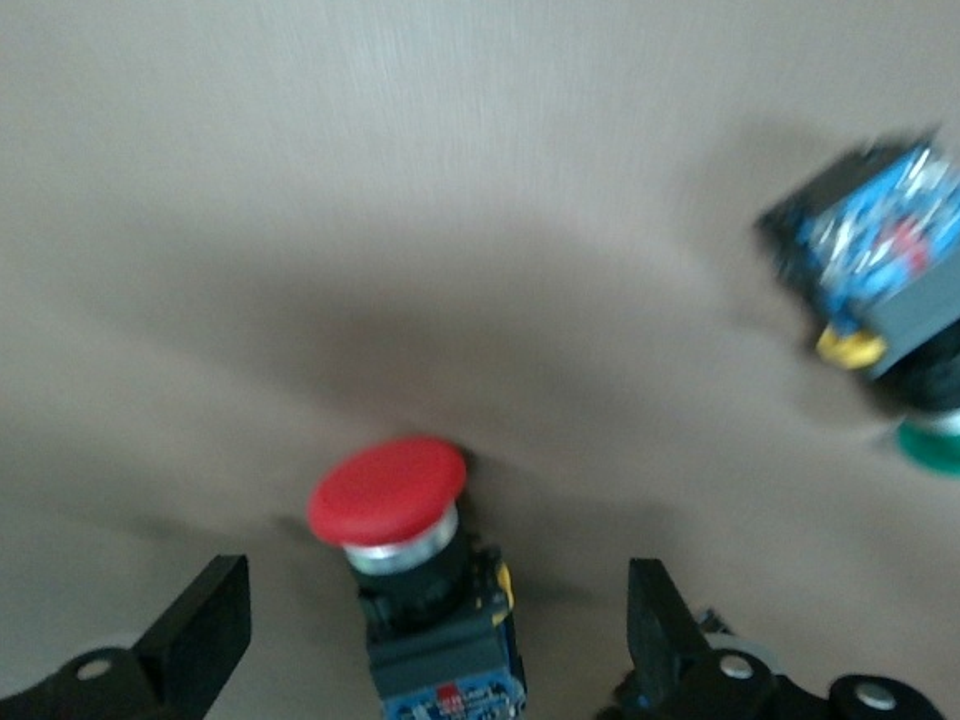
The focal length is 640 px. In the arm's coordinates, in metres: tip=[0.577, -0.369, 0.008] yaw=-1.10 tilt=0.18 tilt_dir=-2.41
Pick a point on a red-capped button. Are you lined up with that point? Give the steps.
Red-capped button: pixel (388, 491)
Spot straight below the gripper: (440, 572)
Offset right in the picture ≈ -0.011 m
Offset up in the picture ≈ 0.024 m
Picture right, in the arm's axes = (cos(yaw), sin(yaw)) = (cos(-1.10), sin(-1.10)) = (0.454, -0.891)
Picture up, in the arm's axes = (-sin(yaw), cos(yaw)) = (0.891, 0.454)
Move = offset right × picture right + offset up × picture up = -0.011 × (0.454, -0.891) + 0.024 × (0.891, 0.454) = (0.016, 0.021) m
Target = tip + move = (0.577, -0.369) + (0.016, 0.021) = (0.593, -0.348) m
Length of the move = √(0.016² + 0.021²) = 0.026 m
Lined up (within 0.02 m)? 0.026 ≥ 0.02, so no
